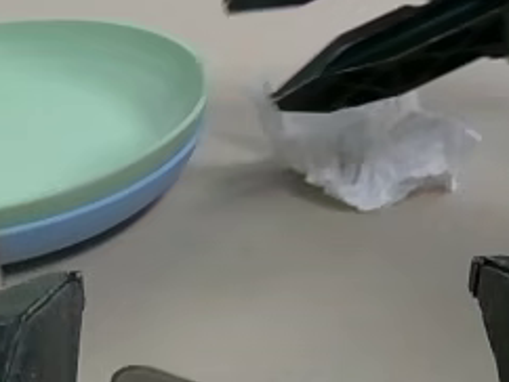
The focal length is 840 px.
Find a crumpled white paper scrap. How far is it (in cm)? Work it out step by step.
Position in the image: (375, 147)
Opposite edges: (277, 160), (474, 146)
Apparent span = √((474 − 277)² + (160 − 146)²) = 197 px
Physical span ≈ 8.0 cm
Distance from the camera = focal length × physical span / apparent span = 840 × 8.0 / 197 = 34.1 cm
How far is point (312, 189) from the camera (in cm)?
31.9
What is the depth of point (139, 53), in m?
0.383
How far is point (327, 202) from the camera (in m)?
0.312
